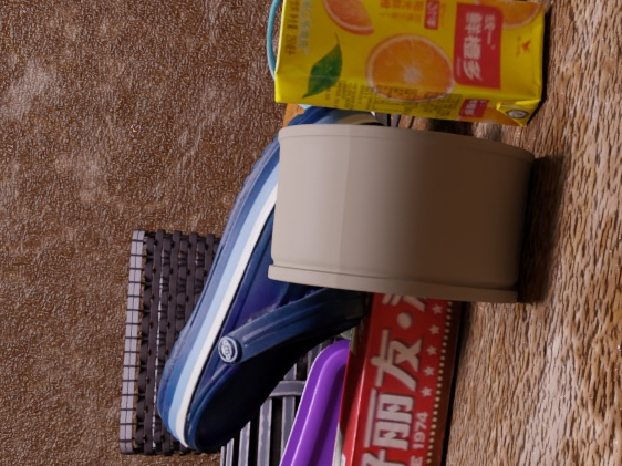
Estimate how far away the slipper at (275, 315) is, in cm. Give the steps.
Edge pixels: (358, 113), (214, 451)
Physical size across the line of sight ~ 22.8 cm
Apparent size = sqrt((358 - 214)**2 + (451 - 113)**2) = 367 px
Focal length ~ 1020 px
Distance = focal length * physical size / apparent size = 1020 * 22.8 / 367 = 63.4 cm
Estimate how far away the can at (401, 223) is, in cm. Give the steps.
Edge pixels: (275, 200), (524, 223)
Physical size across the line of sight ~ 12.4 cm
Apparent size = sqrt((524 - 275)**2 + (223 - 200)**2) = 250 px
Distance = focal length * physical size / apparent size = 1020 * 12.4 / 250 = 50.6 cm
